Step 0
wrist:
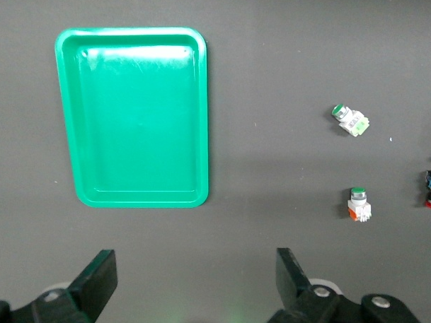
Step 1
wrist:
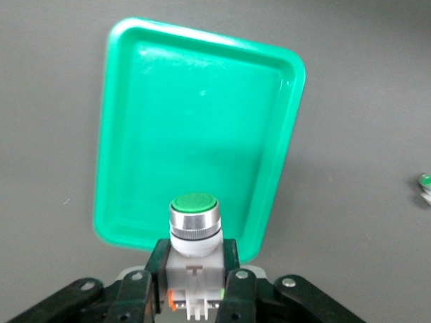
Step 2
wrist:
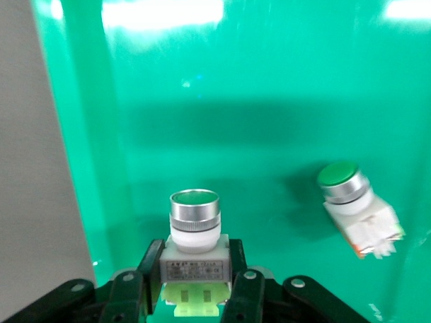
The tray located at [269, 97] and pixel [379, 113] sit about 7 cm from each other.
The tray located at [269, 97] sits 18 cm from the camera.
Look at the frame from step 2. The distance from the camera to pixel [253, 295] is 10 cm.
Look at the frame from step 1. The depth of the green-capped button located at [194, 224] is 14 cm.
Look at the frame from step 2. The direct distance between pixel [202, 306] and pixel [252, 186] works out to 9 cm.
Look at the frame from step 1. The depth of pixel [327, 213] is 46 cm.
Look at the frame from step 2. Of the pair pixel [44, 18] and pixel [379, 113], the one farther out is pixel [379, 113].
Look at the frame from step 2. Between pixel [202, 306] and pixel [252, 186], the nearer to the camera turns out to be pixel [202, 306].
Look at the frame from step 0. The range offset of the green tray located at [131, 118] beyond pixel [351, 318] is 43 cm.
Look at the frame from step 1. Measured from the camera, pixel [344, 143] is 43 cm away.
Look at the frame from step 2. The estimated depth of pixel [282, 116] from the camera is 18 cm.
